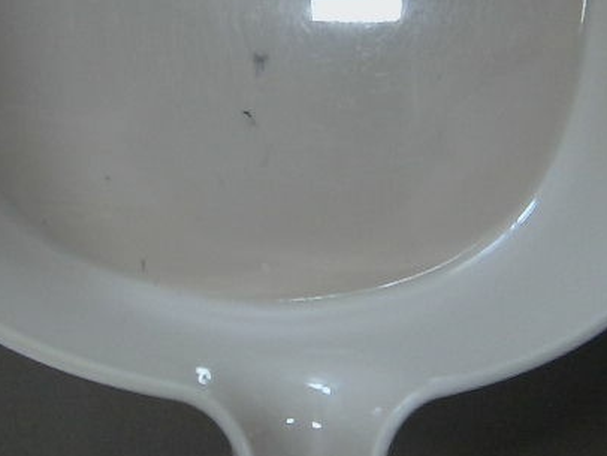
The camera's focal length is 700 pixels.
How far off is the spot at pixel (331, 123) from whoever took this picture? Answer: In camera coordinates, the spot at pixel (331, 123) has a depth of 22.8 centimetres.
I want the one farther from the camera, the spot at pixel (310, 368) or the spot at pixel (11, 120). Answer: Of the spot at pixel (310, 368) and the spot at pixel (11, 120), the one sitting further away is the spot at pixel (11, 120).
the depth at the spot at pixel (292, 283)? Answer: From the viewpoint of this photo, the spot at pixel (292, 283) is 22.3 centimetres away.
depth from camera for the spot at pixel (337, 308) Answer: Seen from the camera, the spot at pixel (337, 308) lies at a depth of 20.8 centimetres.
